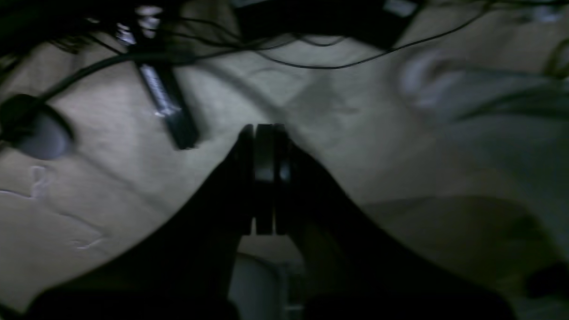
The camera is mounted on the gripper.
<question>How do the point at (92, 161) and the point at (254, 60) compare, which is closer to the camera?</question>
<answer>the point at (254, 60)</answer>
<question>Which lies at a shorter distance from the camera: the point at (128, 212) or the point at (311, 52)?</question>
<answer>the point at (311, 52)</answer>
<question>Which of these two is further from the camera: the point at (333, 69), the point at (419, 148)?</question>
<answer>the point at (419, 148)</answer>
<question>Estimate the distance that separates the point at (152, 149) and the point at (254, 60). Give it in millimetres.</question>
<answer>117 millimetres</answer>
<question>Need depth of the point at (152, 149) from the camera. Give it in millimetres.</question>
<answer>222 millimetres</answer>
